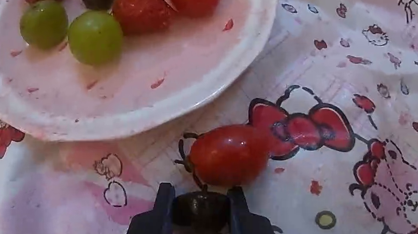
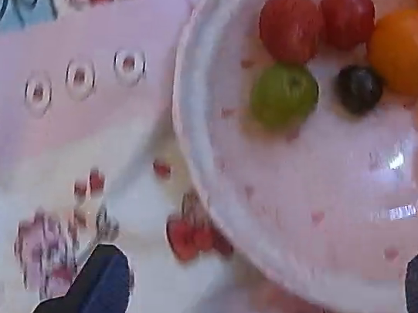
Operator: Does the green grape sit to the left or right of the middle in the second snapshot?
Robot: Right.
